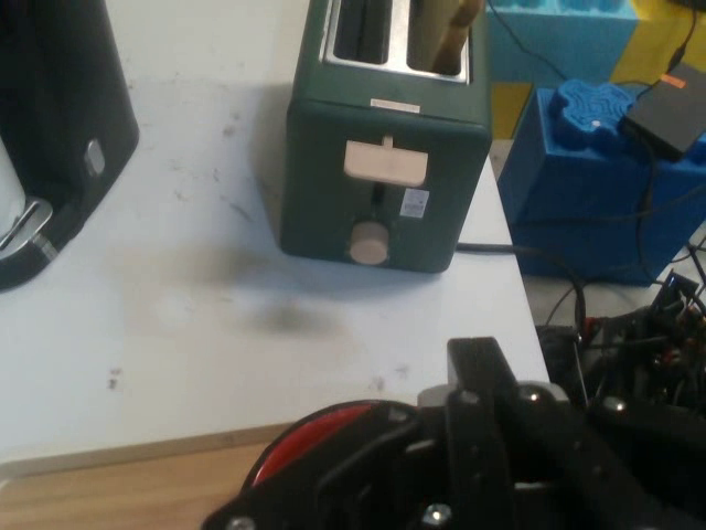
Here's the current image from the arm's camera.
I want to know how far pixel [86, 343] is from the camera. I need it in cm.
Looks like 45.5cm.
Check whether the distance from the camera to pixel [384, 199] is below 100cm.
Yes.
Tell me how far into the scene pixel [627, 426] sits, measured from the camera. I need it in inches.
Looks like 5.3in.
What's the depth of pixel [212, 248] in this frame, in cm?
Its depth is about 51.6cm.
